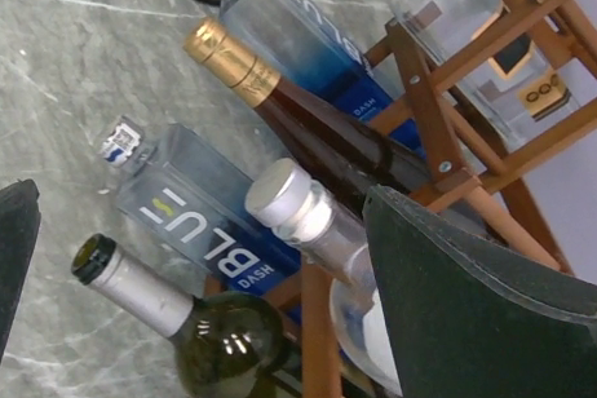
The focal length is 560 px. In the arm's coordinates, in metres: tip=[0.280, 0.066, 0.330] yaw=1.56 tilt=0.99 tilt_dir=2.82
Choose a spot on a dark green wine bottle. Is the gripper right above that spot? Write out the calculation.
Dark green wine bottle: pixel (238, 357)
Going straight down, the gripper lands at: (38, 170)
Gap right in the image ~ 0.091 m
Gap up in the image ~ -0.104 m
Image right, in the arm's axes = (cos(yaw), sin(yaw)) = (cos(1.56), sin(1.56)) = (0.011, 1.000)
Image up, in the arm's axes = (-sin(yaw), cos(yaw)) = (-1.000, 0.011)
Move = gap right * image right + gap up * image up = 0.091 * (0.011, 1.000) + (-0.104) * (-1.000, 0.011) = (0.105, 0.090) m
Goal = tip + move = (0.280, 0.066) + (0.105, 0.090) = (0.385, 0.156) m
Distance to move = sqrt(0.105**2 + 0.090**2) = 0.138 m
Lined up (within 0.02 m)? 0.138 >= 0.02, so no
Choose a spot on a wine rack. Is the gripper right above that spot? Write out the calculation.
Wine rack: pixel (542, 13)
Going straight down, the gripper lands at: (38, 170)
Gap right in the image ~ 0.292 m
Gap up in the image ~ 0.108 m
Image right, in the arm's axes = (cos(yaw), sin(yaw)) = (cos(1.56), sin(1.56)) = (0.011, 1.000)
Image up, in the arm's axes = (-sin(yaw), cos(yaw)) = (-1.000, 0.011)
Move = gap right * image right + gap up * image up = 0.292 * (0.011, 1.000) + 0.108 * (-1.000, 0.011) = (-0.105, 0.293) m
Goal = tip + move = (0.280, 0.066) + (-0.105, 0.293) = (0.175, 0.359) m
Distance to move = sqrt((-0.105)**2 + 0.293**2) = 0.311 m
Lined up (within 0.02 m)? 0.311 >= 0.02, so no
